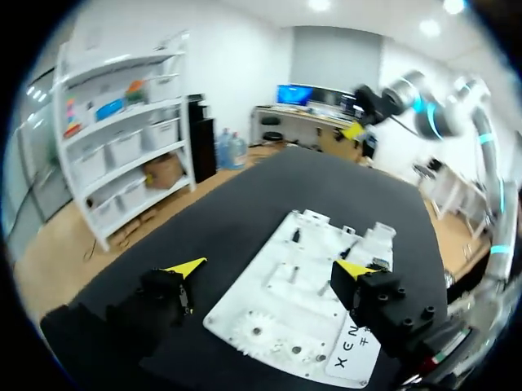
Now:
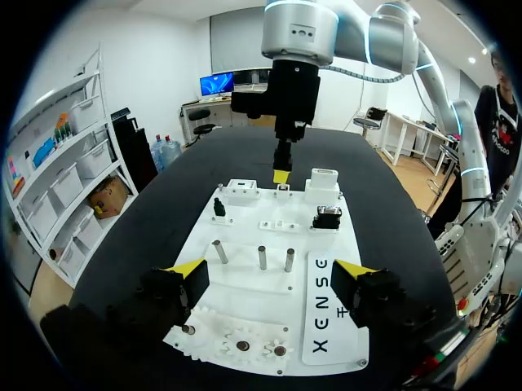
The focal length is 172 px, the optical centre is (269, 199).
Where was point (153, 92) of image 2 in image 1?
[229, 86]
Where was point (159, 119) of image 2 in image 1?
[229, 113]
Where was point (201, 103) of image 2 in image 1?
[274, 110]
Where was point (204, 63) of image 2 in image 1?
[282, 71]
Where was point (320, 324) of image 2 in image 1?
[347, 346]
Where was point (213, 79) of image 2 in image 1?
[290, 89]
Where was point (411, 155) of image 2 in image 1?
[456, 213]
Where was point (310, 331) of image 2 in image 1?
[338, 349]
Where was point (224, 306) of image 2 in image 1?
[282, 317]
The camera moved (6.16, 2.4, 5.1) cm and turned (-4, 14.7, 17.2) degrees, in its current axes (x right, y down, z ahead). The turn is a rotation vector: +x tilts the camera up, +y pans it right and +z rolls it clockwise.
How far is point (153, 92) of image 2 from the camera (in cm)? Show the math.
Same point in image 1: (229, 86)
Lens distortion: too large to triangulate
Depth by eye ≈ 150.9 cm
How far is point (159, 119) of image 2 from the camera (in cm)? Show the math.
Same point in image 1: (229, 113)
Lens distortion: too large to triangulate
Depth by eye ≈ 176.8 cm
